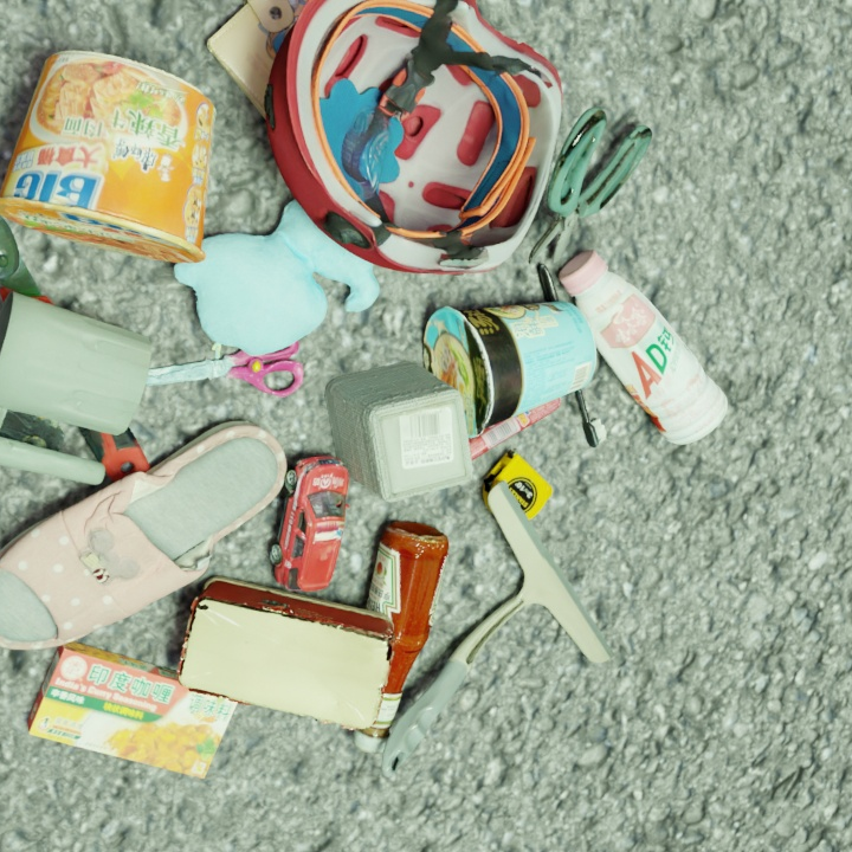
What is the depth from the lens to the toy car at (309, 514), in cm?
91.1
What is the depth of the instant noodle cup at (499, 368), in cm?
92.4
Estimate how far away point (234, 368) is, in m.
0.875
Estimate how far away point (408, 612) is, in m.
0.931
